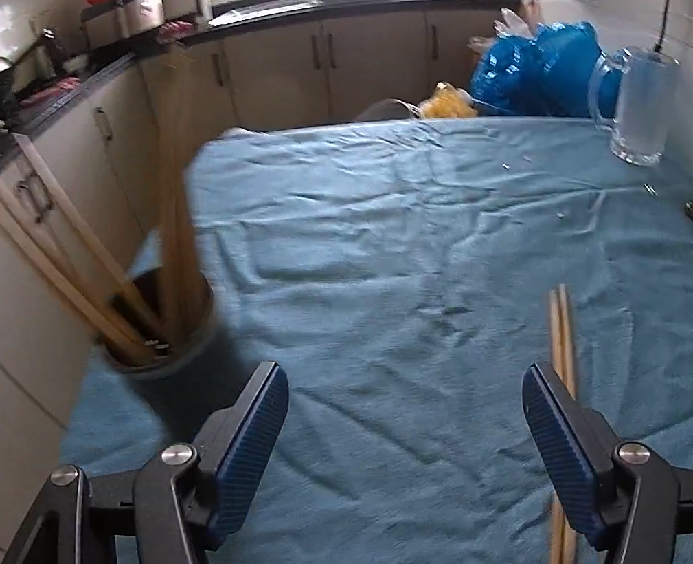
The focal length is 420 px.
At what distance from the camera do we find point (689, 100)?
1.620 feet

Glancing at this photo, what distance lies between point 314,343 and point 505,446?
6.11 inches

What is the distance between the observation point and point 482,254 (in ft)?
1.191

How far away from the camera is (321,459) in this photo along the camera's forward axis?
249 millimetres

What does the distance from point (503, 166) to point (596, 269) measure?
192 millimetres

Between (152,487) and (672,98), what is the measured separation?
0.618m

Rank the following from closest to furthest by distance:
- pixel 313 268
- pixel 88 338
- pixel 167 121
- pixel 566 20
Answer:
pixel 167 121 < pixel 313 268 < pixel 566 20 < pixel 88 338

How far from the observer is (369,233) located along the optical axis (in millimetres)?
404

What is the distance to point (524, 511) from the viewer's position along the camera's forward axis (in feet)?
0.665

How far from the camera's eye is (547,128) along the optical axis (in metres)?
0.534

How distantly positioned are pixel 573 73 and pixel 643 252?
0.471 metres

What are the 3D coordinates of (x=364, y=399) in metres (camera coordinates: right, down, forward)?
(0.011, 0.079, 0.277)

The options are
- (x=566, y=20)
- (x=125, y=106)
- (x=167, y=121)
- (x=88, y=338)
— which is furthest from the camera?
(x=125, y=106)

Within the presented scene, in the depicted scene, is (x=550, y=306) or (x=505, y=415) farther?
(x=550, y=306)

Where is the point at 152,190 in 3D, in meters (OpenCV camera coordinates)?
(-0.770, -0.344, 1.511)

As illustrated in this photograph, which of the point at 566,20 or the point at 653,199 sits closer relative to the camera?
the point at 653,199

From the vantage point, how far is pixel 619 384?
248 mm

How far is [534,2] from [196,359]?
1.401m

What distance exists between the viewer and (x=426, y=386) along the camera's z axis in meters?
0.278

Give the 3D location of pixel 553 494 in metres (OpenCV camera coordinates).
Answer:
(0.117, 0.129, 0.205)

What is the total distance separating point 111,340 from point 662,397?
1.177 ft

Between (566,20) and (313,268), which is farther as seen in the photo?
(566,20)

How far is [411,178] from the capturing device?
468 millimetres
